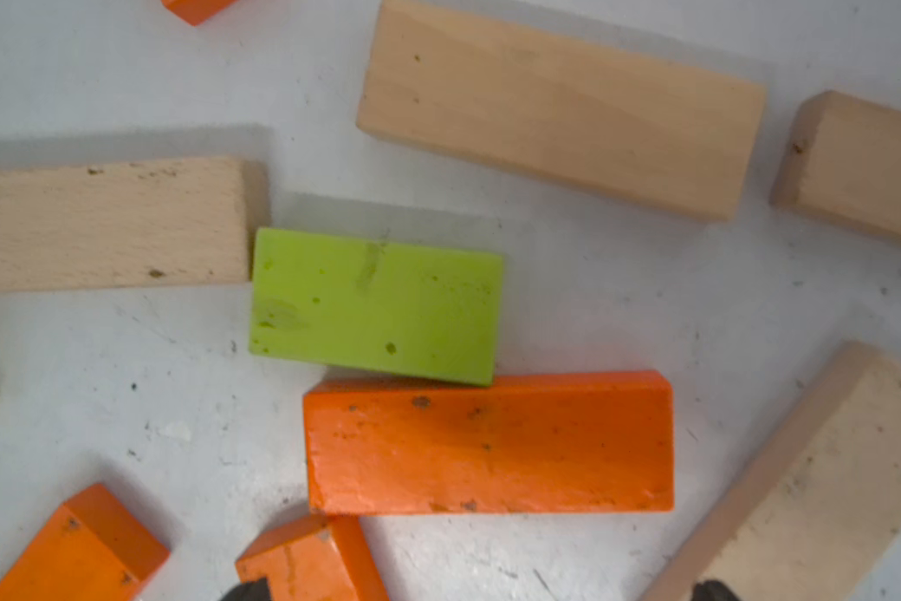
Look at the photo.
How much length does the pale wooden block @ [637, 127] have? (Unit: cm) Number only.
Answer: 9.0
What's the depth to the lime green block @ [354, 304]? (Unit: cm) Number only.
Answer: 14.1
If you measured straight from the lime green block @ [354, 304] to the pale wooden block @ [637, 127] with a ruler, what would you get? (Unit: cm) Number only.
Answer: 7.7
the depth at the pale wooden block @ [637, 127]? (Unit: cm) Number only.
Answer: 13.3
